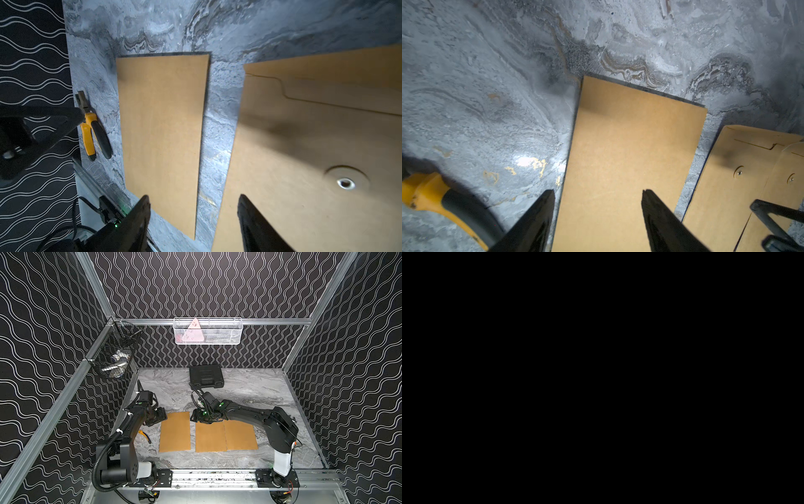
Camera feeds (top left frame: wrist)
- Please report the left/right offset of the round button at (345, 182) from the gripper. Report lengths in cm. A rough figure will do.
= right: 11
